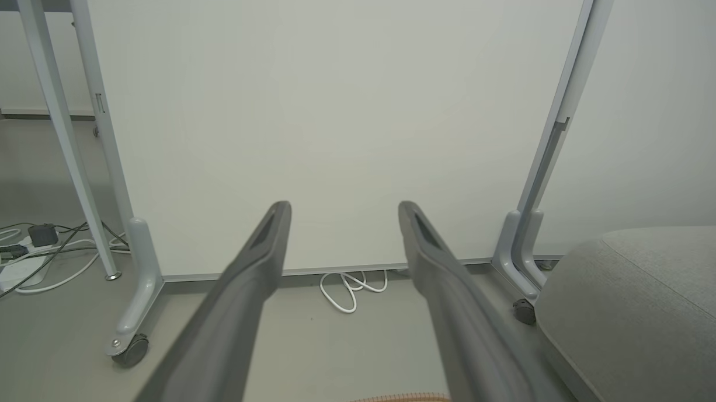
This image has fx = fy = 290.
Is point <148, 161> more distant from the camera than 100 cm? no
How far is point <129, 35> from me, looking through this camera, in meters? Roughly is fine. 0.47 m
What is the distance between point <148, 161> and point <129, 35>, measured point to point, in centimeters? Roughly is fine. 24 cm
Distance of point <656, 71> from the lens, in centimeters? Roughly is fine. 68 cm
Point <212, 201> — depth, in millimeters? 641 mm
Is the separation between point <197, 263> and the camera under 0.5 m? no
